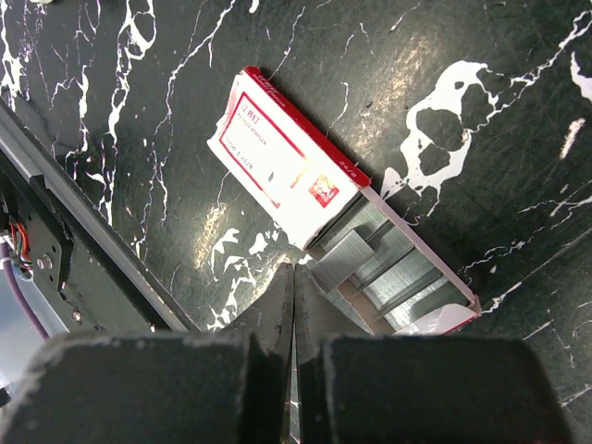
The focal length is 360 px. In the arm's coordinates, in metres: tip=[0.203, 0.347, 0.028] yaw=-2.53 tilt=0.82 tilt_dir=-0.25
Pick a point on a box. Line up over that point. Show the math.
Box: at (282, 162)
Where the gripper would land: (314, 262)
Gap right in the image ≈ -0.008 m
Gap up in the image ≈ 0.045 m
Image right, in the arm's axes = (cos(yaw), sin(yaw)) = (cos(-2.53), sin(-2.53)) = (-0.819, -0.574)
Image up, in the arm's axes = (-sin(yaw), cos(yaw)) = (0.574, -0.819)
Move = gap right × image right + gap up × image up = -0.008 × (-0.819, -0.574) + 0.045 × (0.574, -0.819) = (0.032, -0.032) m
New position = tip + move = (0.203, 0.347) + (0.032, -0.032) = (0.235, 0.315) m
Length of the move = √(0.032² + (-0.032)²) = 0.045 m
Lined up before moving (within 0.02 m)? 0.045 ≥ 0.02, so no
